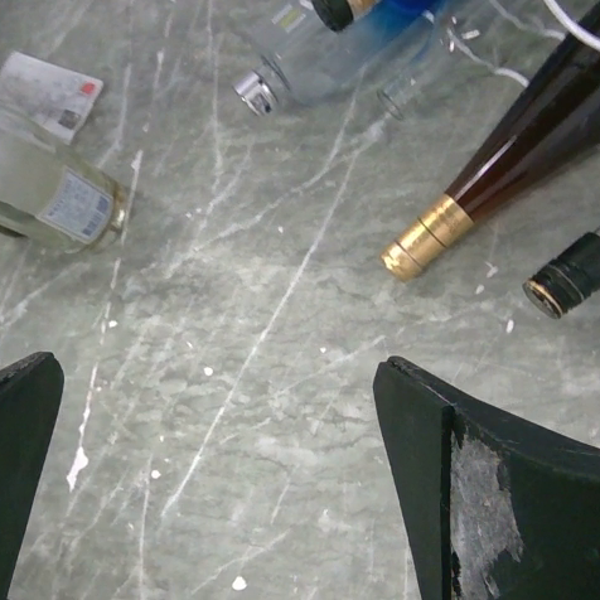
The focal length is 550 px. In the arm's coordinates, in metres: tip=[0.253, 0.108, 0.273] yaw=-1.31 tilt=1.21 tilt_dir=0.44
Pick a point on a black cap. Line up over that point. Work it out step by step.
Black cap: at (586, 267)
Where the gripper would land: (389, 430)
Gap right in the image: about 0.124 m
Gap up in the image: about 0.081 m
Image right, in the arm's axes = (cos(yaw), sin(yaw)) = (cos(-1.31), sin(-1.31)) = (0.258, -0.966)
Image up, in the arm's axes = (-sin(yaw), cos(yaw)) = (0.966, 0.258)
Move = gap right * image right + gap up * image up = 0.124 * (0.258, -0.966) + 0.081 * (0.966, 0.258) = (0.110, -0.099) m
Goal = tip + move = (0.253, 0.108) + (0.110, -0.099) = (0.363, 0.009) m
Distance to move = sqrt(0.110^2 + (-0.099)^2) = 0.148 m
Lined up before moving (within 0.02 m)? 0.148 >= 0.02, so no
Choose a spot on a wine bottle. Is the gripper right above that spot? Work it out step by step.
Wine bottle: at (594, 91)
Where the gripper would land: (389, 430)
Gap right in the image: about 0.146 m
Gap up in the image: about 0.191 m
Image right, in the arm's axes = (cos(yaw), sin(yaw)) = (cos(-1.31), sin(-1.31)) = (0.258, -0.966)
Image up, in the arm's axes = (-sin(yaw), cos(yaw)) = (0.966, 0.258)
Move = gap right * image right + gap up * image up = 0.146 * (0.258, -0.966) + 0.191 * (0.966, 0.258) = (0.222, -0.092) m
Goal = tip + move = (0.253, 0.108) + (0.222, -0.092) = (0.475, 0.016) m
Distance to move = sqrt(0.222^2 + (-0.092)^2) = 0.240 m
Lined up (within 0.02 m)? 0.240 >= 0.02, so no
